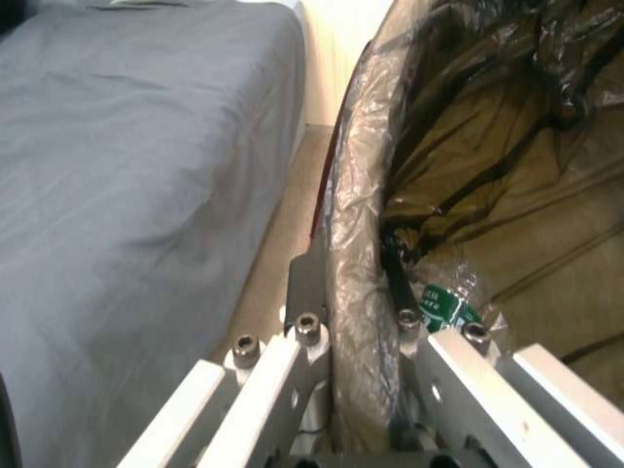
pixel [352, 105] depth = 12.0 cm.
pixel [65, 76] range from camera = 57.4 cm.
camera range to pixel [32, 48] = 67.8 cm.
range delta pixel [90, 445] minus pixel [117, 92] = -23.1 cm.
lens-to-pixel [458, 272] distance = 21.1 cm.
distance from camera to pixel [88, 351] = 28.3 cm.
